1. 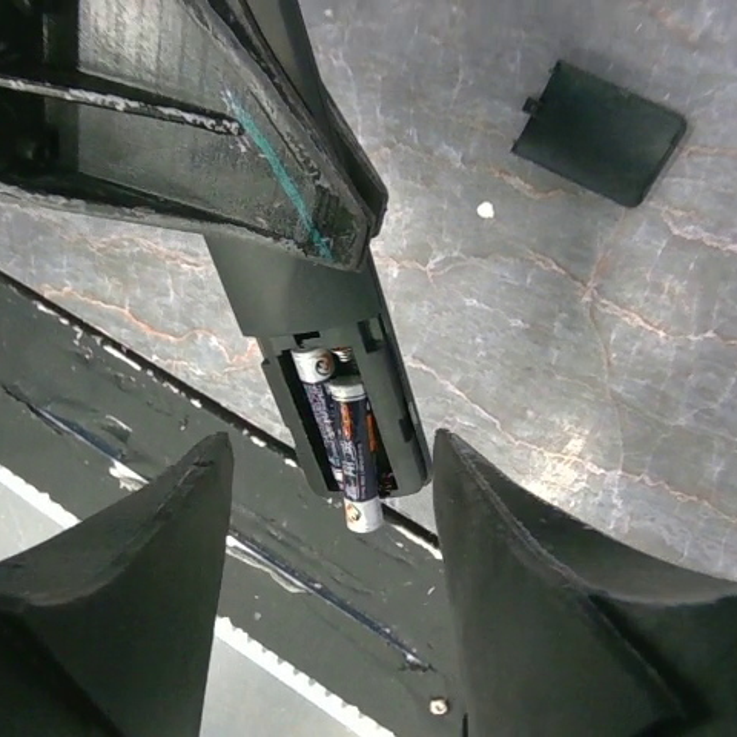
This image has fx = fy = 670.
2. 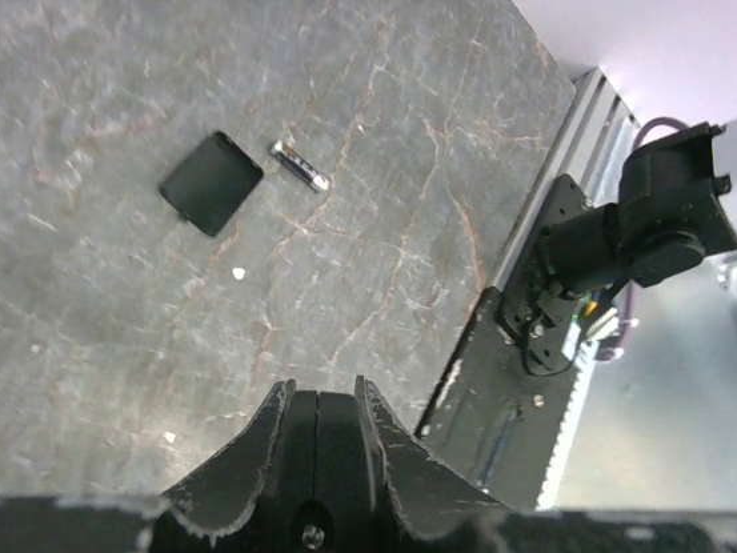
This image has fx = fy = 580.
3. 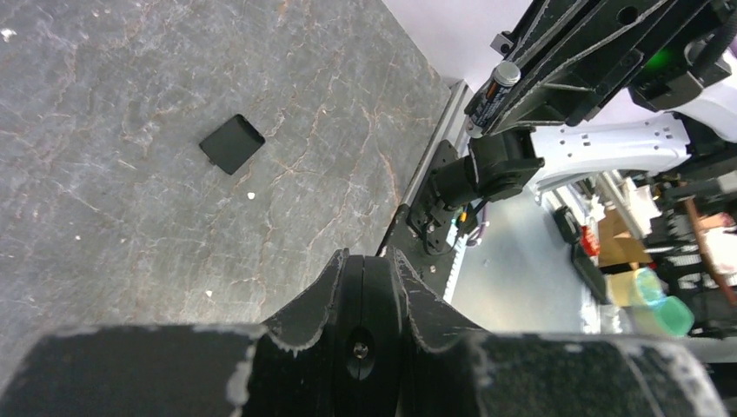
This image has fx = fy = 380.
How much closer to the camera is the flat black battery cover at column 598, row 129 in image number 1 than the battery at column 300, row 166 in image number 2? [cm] 9.7
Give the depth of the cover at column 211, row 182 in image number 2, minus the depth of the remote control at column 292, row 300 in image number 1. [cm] 16.6
